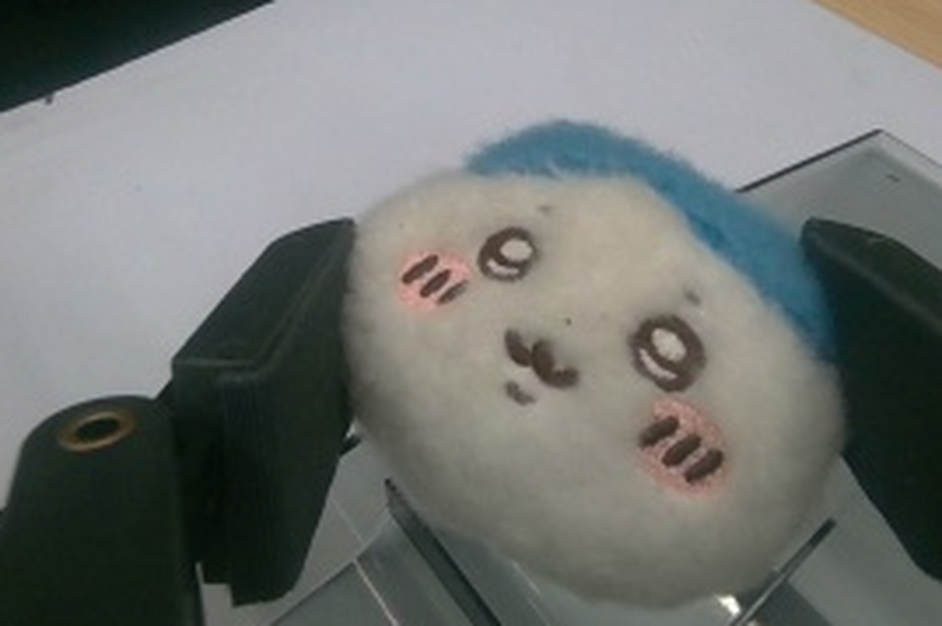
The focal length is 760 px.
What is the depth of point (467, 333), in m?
0.076
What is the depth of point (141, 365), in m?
0.193
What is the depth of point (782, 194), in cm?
23.4
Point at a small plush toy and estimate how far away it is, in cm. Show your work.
Pixel: (597, 403)
Opposite edges: (356, 246), (827, 470)
Size in pixels = √((827 - 356)² + (470 - 246)²) = 522 px
True size ≈ 5.4 cm
Distance = focal length · true size / size in pixels = 760 · 5.4 / 522 = 7.9 cm
